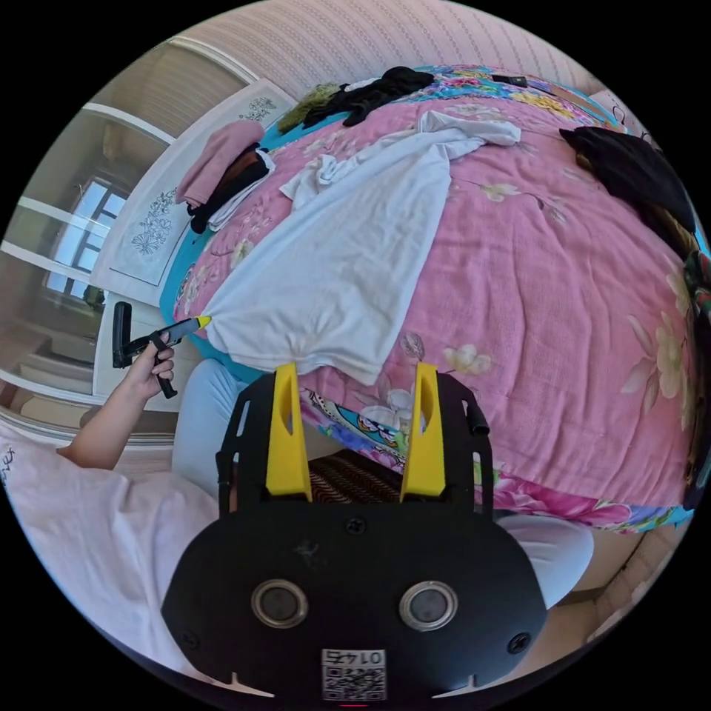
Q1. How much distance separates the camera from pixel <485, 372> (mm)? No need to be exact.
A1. 135

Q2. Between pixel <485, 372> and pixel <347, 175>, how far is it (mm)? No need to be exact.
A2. 334

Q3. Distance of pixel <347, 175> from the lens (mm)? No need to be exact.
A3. 245

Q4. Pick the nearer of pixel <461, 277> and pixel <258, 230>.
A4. pixel <461, 277>

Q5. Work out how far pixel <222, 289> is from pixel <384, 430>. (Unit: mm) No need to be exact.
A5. 335

